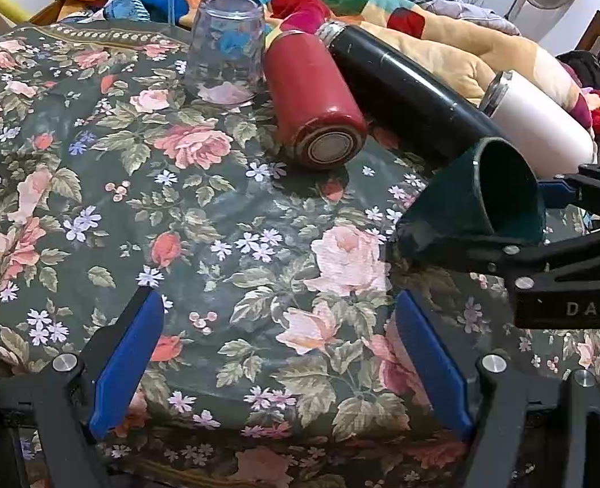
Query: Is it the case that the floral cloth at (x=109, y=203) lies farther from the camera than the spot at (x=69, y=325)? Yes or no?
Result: yes
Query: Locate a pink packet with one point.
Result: This photo doesn't show any pink packet.
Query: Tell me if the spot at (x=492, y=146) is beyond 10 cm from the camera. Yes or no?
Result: yes
